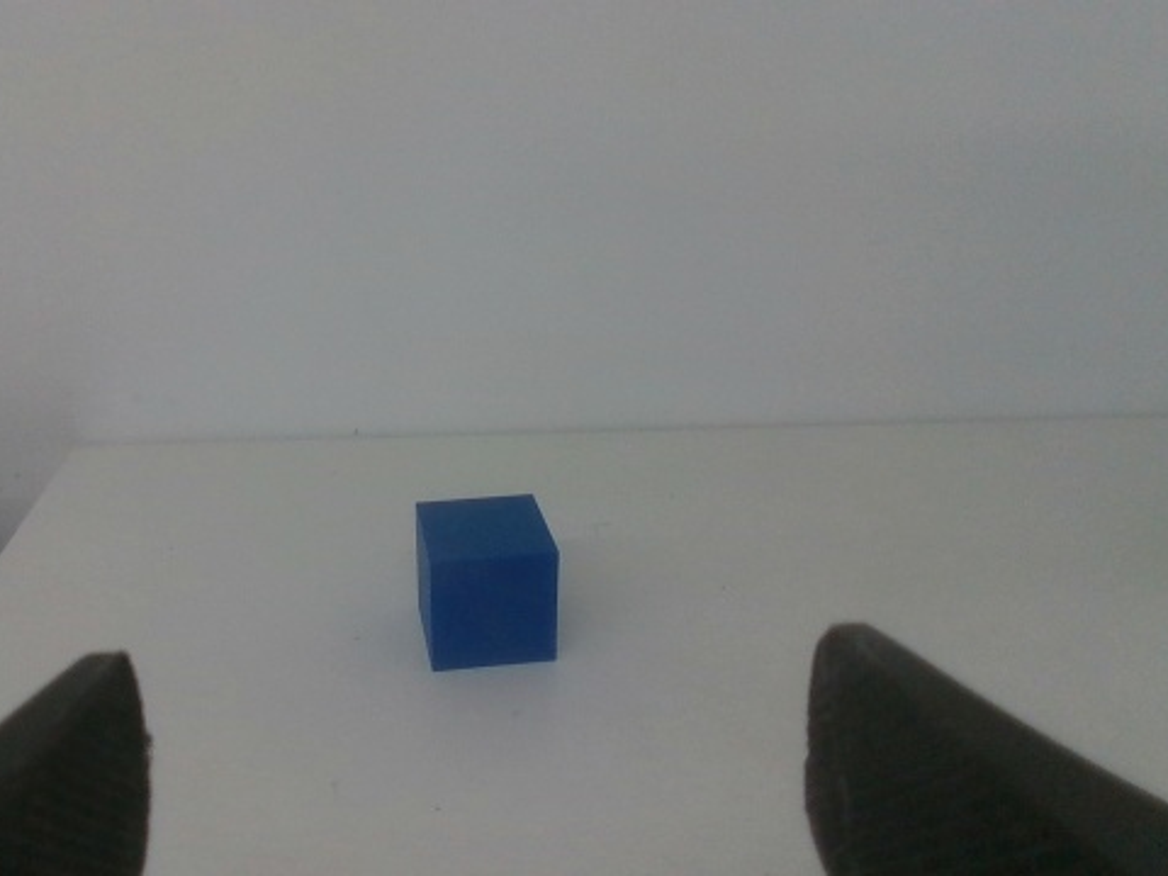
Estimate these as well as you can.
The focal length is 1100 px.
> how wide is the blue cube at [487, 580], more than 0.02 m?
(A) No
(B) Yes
B
